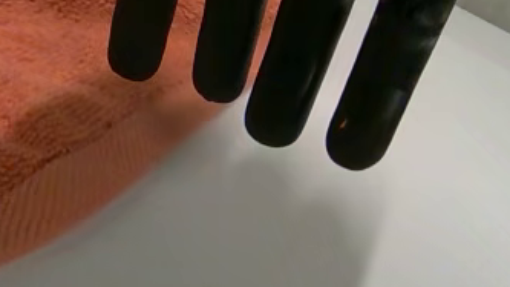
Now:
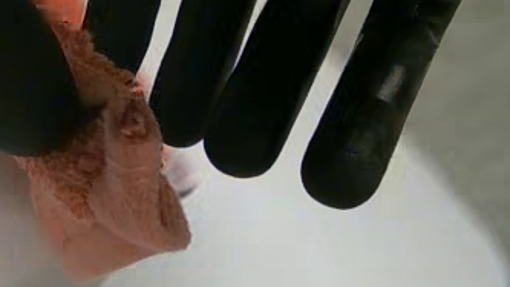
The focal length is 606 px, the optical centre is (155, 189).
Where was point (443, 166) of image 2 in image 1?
out of view
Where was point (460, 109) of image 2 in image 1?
out of view
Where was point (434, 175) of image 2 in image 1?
out of view
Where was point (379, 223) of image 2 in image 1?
out of view
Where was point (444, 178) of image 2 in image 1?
out of view
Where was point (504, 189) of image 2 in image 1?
out of view
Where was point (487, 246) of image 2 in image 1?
out of view
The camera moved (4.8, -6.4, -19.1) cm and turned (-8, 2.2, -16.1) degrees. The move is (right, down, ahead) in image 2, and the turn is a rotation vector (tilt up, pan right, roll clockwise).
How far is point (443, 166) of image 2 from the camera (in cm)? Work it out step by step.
In image 1: out of view, so can't triangulate
Depth: about 71.8 cm
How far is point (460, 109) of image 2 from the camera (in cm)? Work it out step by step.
In image 1: out of view, so can't triangulate
Depth: about 68.3 cm
